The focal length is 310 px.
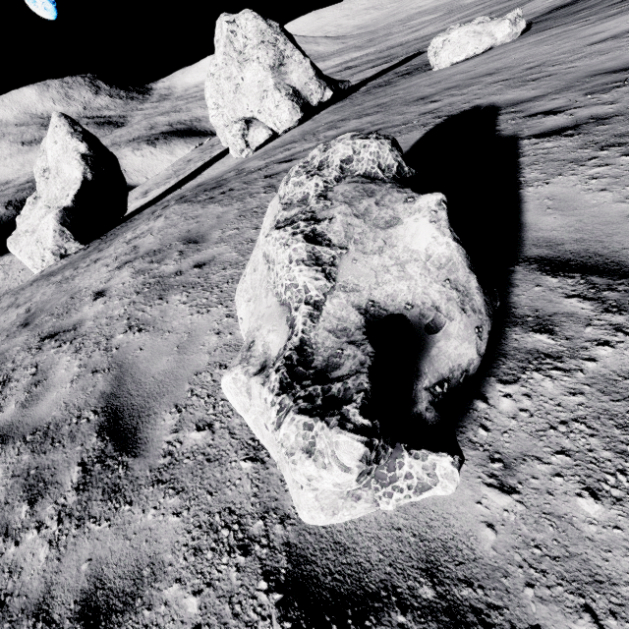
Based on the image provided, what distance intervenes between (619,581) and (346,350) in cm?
143

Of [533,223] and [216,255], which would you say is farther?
[216,255]

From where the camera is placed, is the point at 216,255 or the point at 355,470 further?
the point at 216,255

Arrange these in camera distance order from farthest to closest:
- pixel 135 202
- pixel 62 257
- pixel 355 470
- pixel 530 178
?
pixel 135 202
pixel 62 257
pixel 530 178
pixel 355 470

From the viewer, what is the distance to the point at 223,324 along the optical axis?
3523 millimetres

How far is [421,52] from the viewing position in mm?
35656

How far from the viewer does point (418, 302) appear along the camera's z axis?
1.86 meters

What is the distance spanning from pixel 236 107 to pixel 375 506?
19462mm

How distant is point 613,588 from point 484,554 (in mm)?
454

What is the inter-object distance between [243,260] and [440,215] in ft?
10.3

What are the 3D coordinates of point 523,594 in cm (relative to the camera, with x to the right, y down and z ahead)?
(87, 117, 132)

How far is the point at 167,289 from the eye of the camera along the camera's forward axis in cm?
473

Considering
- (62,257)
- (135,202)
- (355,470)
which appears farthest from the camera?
(135,202)

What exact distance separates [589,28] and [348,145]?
11.5 m

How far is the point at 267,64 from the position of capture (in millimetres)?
15672

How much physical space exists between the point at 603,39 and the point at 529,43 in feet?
11.7

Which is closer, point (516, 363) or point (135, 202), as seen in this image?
point (516, 363)

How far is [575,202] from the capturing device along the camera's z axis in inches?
120

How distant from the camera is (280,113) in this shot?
623 inches

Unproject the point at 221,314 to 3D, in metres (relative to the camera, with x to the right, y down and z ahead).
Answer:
(-1.09, -0.01, 3.70)

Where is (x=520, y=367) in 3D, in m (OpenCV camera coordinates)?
(1.34, 0.34, 2.04)

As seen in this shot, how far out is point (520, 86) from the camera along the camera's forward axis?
669 centimetres

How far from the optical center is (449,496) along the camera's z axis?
1650mm
